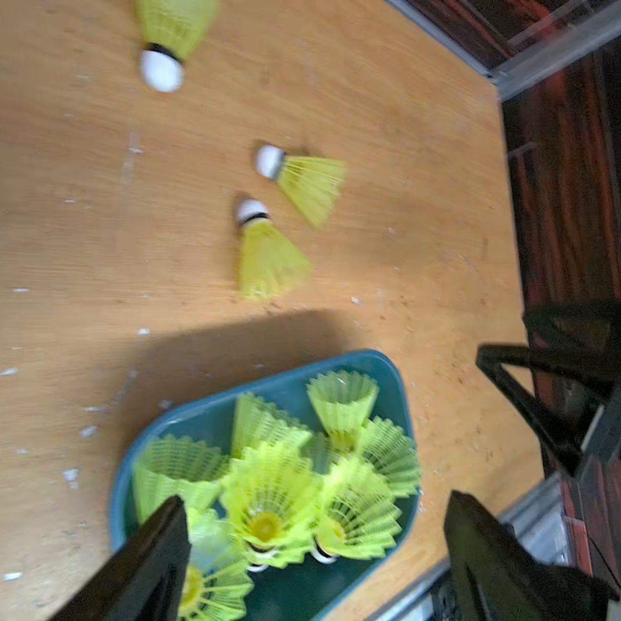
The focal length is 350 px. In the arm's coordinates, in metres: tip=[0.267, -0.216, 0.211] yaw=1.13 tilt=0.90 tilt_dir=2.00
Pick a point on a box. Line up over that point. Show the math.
Box: at (136, 457)
Going straight down, the gripper lands at: (132, 429)
Gap right in the picture ≈ -0.010 m
Gap up in the picture ≈ -0.006 m
Picture right, in the arm's axes = (cos(yaw), sin(yaw)) = (cos(1.13), sin(1.13)) = (0.427, 0.904)
Picture up, in the arm's axes = (-sin(yaw), cos(yaw)) = (-0.904, 0.427)
Move = gap right * picture right + gap up * picture up = -0.010 * (0.427, 0.904) + (-0.006) * (-0.904, 0.427) = (0.001, -0.012) m
Goal = tip + move = (0.267, -0.216) + (0.001, -0.012) = (0.268, -0.228) m
Distance to move = sqrt(0.001^2 + (-0.012)^2) = 0.012 m
Lined up already (within 0.02 m)? 0.012 < 0.02, so yes
